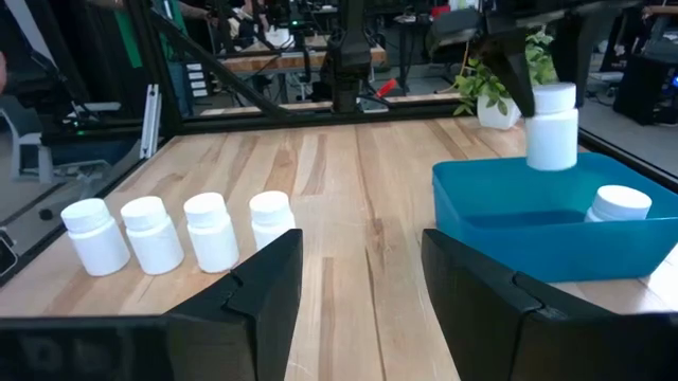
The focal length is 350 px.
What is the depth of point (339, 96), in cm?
69.6
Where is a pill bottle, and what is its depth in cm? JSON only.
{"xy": [95, 234], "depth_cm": 32.8}
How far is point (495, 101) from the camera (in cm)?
58.0
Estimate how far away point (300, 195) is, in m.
0.469
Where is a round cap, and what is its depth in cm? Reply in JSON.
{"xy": [86, 215], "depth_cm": 32.1}
